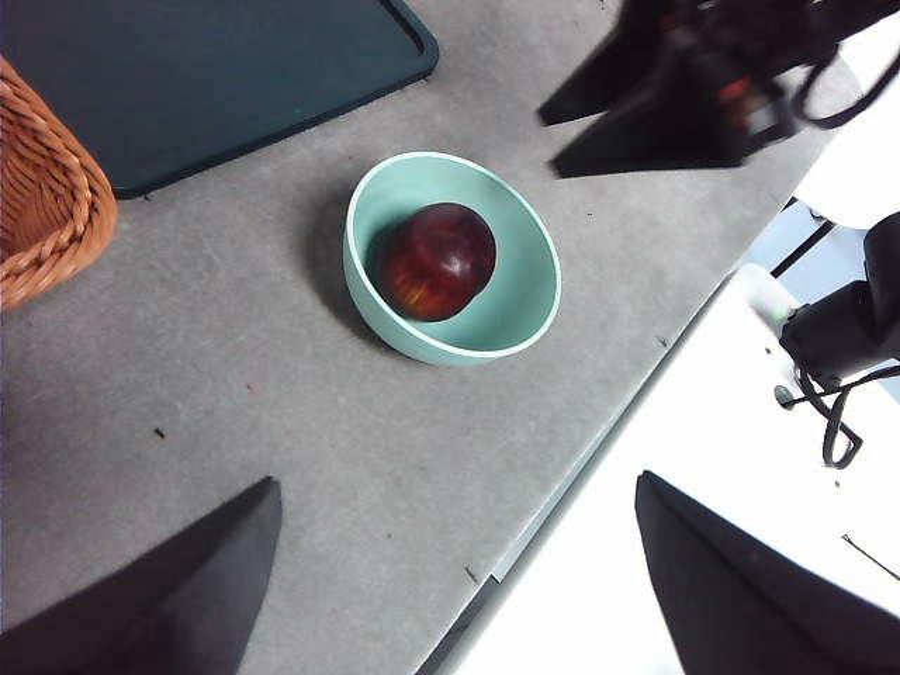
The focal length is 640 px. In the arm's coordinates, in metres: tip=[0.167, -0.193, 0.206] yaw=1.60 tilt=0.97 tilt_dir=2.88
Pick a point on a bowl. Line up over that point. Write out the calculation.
Bowl: at (523, 287)
Spot straight below the gripper: (292, 623)
Error right in the image ≈ 0.099 m
Error up in the image ≈ 0.177 m
Image right, in the arm's axes = (cos(yaw), sin(yaw)) = (cos(1.60), sin(1.60)) = (-0.029, 1.000)
Image up, in the arm's axes = (-sin(yaw), cos(yaw)) = (-1.000, -0.029)
Move = error right × image right + error up × image up = 0.099 × (-0.029, 1.000) + 0.177 × (-1.000, -0.029) = (-0.180, 0.094) m
Goal = tip + move = (0.167, -0.193) + (-0.180, 0.094) = (-0.013, -0.099) m
Length of the move = √((-0.180)² + 0.094²) = 0.203 m
Lined up before moving (within 0.02 m)? 0.203 ≥ 0.02, so no
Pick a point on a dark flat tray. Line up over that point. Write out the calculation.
Dark flat tray: at (211, 72)
Spot straight below the gripper: (292, 623)
Error right in the image ≈ -0.090 m
Error up in the image ≈ 0.284 m
Image right, in the arm's axes = (cos(yaw), sin(yaw)) = (cos(1.60), sin(1.60)) = (-0.029, 1.000)
Image up, in the arm's axes = (-sin(yaw), cos(yaw)) = (-1.000, -0.029)
Move = error right × image right + error up × image up = -0.090 × (-0.029, 1.000) + 0.284 × (-1.000, -0.029) = (-0.281, -0.098) m
Goal = tip + move = (0.167, -0.193) + (-0.281, -0.098) = (-0.114, -0.291) m
Length of the move = √((-0.281)² + (-0.098)²) = 0.298 m
Lined up before moving (within 0.02 m)? 0.298 ≥ 0.02, so no
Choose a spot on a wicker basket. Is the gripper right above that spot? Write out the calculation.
Wicker basket: at (44, 211)
Spot straight below the gripper: (292, 623)
Error right in the image ≈ -0.128 m
Error up in the image ≈ 0.139 m
Image right, in the arm's axes = (cos(yaw), sin(yaw)) = (cos(1.60), sin(1.60)) = (-0.029, 1.000)
Image up, in the arm's axes = (-sin(yaw), cos(yaw)) = (-1.000, -0.029)
Move = error right × image right + error up × image up = -0.128 × (-0.029, 1.000) + 0.139 × (-1.000, -0.029) = (-0.135, -0.132) m
Goal = tip + move = (0.167, -0.193) + (-0.135, -0.132) = (0.032, -0.325) m
Length of the move = √((-0.135)² + (-0.132)²) = 0.189 m
Lined up (within 0.02 m)? 0.189 ≥ 0.02, so no
